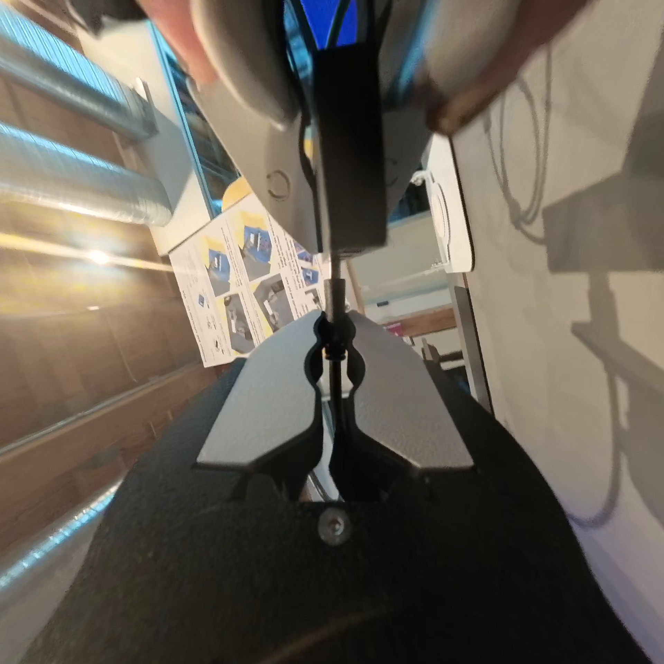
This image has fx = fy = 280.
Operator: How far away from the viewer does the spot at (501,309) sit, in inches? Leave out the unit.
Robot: 9.9
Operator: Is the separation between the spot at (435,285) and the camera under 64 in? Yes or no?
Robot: no
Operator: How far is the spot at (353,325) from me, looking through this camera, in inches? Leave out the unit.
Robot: 4.4
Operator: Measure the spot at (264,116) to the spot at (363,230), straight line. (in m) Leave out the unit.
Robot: 0.036
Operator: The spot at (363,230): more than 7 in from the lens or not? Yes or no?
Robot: no
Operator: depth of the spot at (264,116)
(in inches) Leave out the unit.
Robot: 2.7
